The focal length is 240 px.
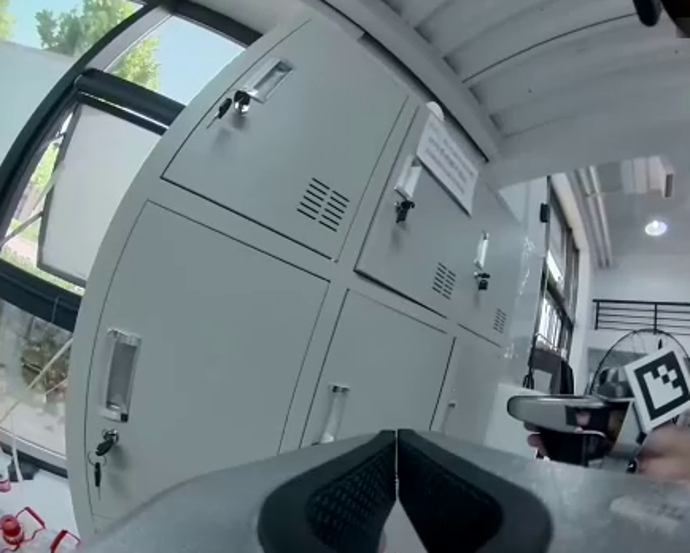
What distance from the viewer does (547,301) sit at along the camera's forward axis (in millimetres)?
2761

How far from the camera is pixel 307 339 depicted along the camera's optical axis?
0.34 metres

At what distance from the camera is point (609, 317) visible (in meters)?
3.57

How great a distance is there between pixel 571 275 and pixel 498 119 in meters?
4.50

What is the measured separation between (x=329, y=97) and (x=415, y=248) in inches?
12.25

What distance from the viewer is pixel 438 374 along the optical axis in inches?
17.90

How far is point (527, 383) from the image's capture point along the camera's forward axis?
1594 mm

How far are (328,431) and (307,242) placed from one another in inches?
11.39

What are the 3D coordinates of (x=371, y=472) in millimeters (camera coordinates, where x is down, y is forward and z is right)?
(75, 74, 7)

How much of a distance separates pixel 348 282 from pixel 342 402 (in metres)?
0.19

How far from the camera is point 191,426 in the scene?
25.3 cm

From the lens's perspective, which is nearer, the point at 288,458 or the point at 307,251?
the point at 288,458

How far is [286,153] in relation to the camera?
1.137ft

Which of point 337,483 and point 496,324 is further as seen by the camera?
point 496,324

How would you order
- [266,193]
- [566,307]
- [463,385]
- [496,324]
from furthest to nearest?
[566,307]
[496,324]
[463,385]
[266,193]

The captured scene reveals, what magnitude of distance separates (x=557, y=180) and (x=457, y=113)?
3.54m

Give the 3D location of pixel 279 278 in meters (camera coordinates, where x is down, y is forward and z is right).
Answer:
(0.002, 0.329, -0.089)

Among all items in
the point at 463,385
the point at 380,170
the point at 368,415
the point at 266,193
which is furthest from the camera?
the point at 463,385

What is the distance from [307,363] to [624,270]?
7.47 m

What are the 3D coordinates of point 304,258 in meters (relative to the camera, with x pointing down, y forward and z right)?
(-0.026, 0.348, -0.057)

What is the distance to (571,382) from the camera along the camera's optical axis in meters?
1.56

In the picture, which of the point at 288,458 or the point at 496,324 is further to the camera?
the point at 496,324

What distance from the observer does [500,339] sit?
1.957 ft
